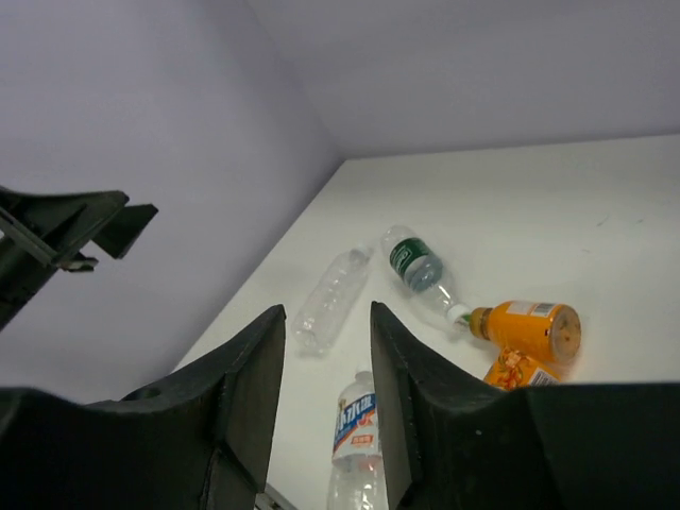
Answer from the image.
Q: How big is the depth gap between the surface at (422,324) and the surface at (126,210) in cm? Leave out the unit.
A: 17.2
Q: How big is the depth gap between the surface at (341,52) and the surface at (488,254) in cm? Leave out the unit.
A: 22.6
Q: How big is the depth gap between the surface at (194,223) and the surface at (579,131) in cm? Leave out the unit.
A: 18.1
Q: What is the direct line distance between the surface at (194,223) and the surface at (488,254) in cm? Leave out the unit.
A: 58.3
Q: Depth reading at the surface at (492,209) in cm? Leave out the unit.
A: 69.1
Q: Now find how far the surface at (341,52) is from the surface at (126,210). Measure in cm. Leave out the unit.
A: 60.8
